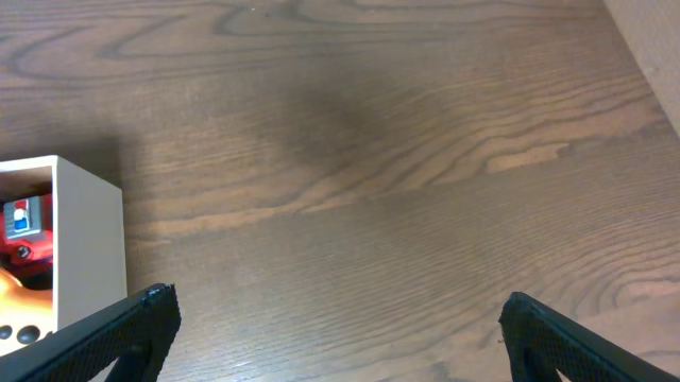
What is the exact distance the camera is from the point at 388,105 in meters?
0.424

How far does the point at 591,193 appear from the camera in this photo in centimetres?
41.2

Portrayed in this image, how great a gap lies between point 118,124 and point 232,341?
0.273 m

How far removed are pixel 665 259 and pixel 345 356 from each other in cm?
38.5

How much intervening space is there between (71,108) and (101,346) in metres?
0.431

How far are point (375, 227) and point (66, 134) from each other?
361 millimetres

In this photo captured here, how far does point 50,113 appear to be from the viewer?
0.388 m

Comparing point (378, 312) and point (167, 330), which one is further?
point (378, 312)

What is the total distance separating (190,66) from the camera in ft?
1.371

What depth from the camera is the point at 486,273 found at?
1.231 feet

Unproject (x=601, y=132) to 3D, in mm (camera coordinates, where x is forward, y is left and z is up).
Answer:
(438, -340, 74)

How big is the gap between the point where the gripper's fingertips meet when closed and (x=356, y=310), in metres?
0.276

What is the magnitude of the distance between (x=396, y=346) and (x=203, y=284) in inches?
8.12

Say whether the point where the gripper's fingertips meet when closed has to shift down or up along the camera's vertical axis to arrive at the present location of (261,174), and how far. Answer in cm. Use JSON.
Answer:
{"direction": "up", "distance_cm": 5.2}

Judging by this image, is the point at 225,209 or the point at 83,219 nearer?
the point at 83,219

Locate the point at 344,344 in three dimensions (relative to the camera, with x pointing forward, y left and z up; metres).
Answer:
(0.344, -0.008, -0.155)

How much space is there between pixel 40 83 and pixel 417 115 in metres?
0.445

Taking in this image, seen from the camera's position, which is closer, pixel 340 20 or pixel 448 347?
pixel 448 347

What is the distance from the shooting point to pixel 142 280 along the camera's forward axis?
34.7 centimetres

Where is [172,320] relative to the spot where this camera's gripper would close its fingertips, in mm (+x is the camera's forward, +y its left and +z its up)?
(1, 46, -2)

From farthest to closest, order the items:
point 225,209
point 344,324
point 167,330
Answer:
point 225,209
point 344,324
point 167,330

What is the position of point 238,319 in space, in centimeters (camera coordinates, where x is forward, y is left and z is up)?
(34.4, 9.8, -13.1)

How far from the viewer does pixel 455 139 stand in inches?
16.45

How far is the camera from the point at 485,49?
0.459 m

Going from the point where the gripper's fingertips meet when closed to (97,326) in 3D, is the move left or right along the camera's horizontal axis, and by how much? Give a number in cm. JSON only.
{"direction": "left", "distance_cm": 5.0}

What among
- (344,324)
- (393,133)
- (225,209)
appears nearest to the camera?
(344,324)

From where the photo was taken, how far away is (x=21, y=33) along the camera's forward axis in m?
0.412
